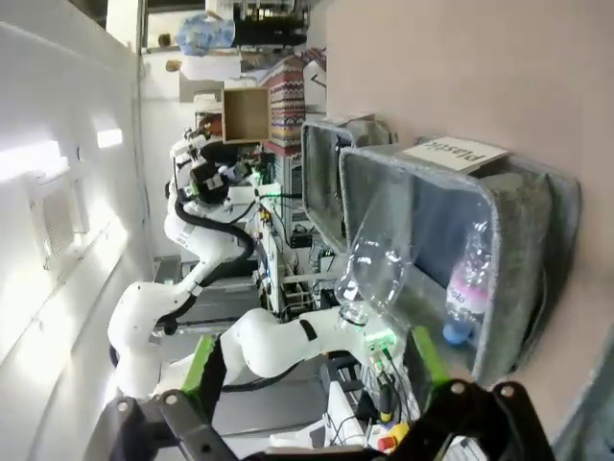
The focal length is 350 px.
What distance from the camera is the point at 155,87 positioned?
4947 mm

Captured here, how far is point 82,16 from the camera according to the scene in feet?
8.191

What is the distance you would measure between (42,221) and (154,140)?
3510 millimetres

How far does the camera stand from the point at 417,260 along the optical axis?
19.32 inches

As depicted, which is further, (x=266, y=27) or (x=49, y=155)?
(x=266, y=27)

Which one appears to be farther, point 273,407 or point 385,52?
point 273,407

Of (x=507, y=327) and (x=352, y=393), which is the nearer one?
(x=507, y=327)

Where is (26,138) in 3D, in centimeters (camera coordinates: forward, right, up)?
(185.6, -208.2, 72.6)

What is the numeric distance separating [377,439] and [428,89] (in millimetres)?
868

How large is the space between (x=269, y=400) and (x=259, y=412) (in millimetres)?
190

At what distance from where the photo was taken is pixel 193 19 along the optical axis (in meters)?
3.088

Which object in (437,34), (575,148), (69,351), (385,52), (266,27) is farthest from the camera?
(266,27)

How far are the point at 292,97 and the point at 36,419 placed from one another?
2.612 m

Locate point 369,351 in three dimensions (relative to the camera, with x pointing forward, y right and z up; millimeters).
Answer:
(851, 162, -296)

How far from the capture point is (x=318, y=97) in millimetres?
2824

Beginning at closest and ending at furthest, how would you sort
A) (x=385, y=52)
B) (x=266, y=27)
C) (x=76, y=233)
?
1. (x=385, y=52)
2. (x=76, y=233)
3. (x=266, y=27)

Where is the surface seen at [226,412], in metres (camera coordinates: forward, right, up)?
(3.255, -0.856, -1.861)

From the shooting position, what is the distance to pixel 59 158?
94.70 inches

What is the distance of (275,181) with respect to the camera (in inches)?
88.89

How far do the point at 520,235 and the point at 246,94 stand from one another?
234.2 cm

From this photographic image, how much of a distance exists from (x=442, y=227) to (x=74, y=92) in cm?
363.0

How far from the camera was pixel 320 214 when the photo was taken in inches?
30.96

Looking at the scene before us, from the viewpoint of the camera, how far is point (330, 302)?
2327mm
